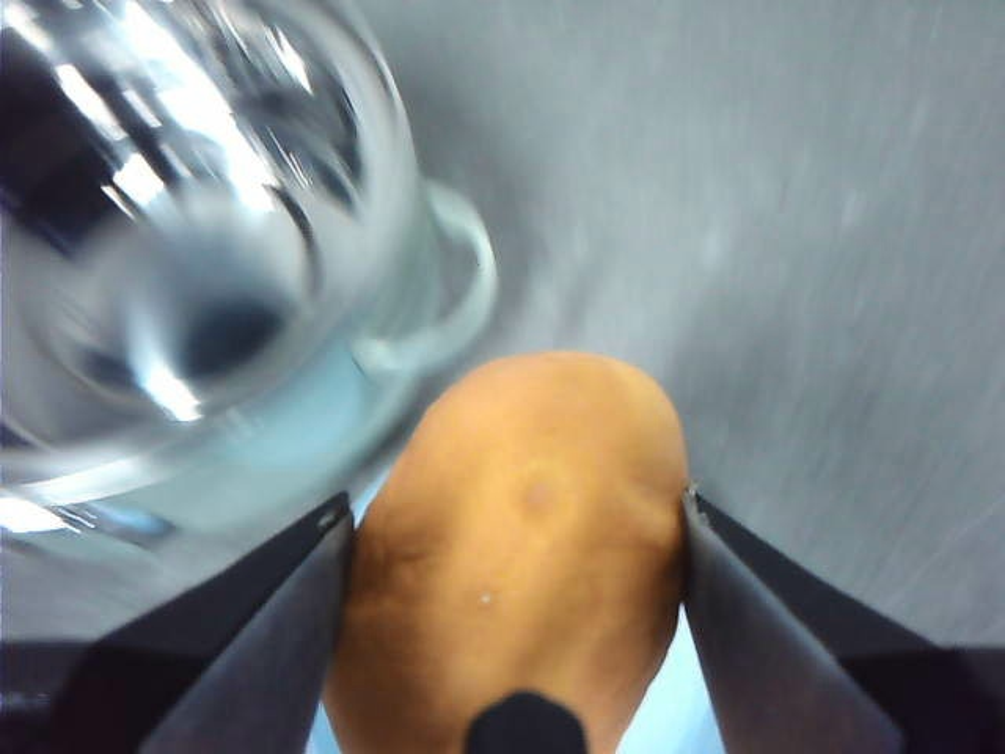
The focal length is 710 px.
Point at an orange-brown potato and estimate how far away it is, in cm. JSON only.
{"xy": [518, 558], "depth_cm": 10.3}
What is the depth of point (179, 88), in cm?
33.2
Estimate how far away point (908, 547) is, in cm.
35.8
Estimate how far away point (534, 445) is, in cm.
11.2
